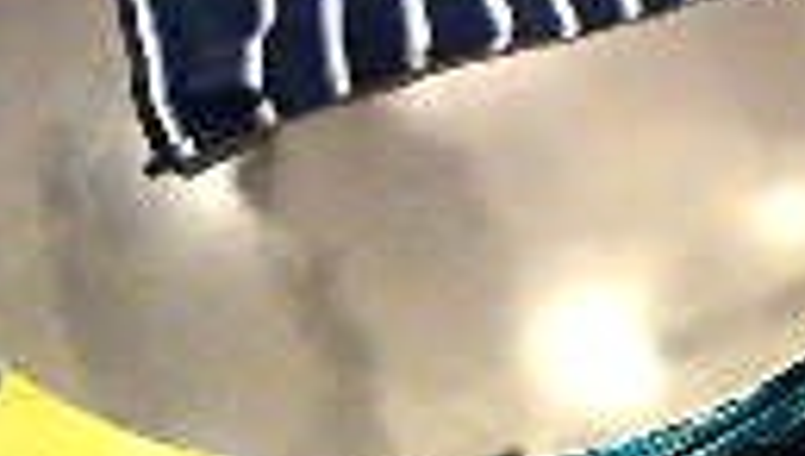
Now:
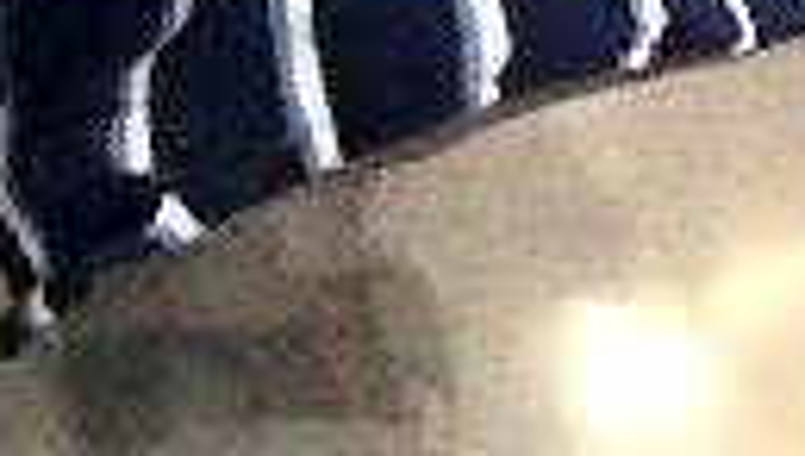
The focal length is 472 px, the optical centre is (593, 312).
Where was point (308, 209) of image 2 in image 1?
[332, 116]
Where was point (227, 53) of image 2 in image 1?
[301, 39]
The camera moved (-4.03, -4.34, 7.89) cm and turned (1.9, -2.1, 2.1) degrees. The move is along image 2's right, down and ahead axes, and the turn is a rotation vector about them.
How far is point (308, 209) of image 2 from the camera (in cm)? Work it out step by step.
Same point in image 1: (332, 116)
Lens distortion: too large to triangulate
Depth ≈ 7.4 cm
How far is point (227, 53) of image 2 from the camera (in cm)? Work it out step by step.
Same point in image 1: (301, 39)
Lens distortion: too large to triangulate
Depth ≈ 5.2 cm
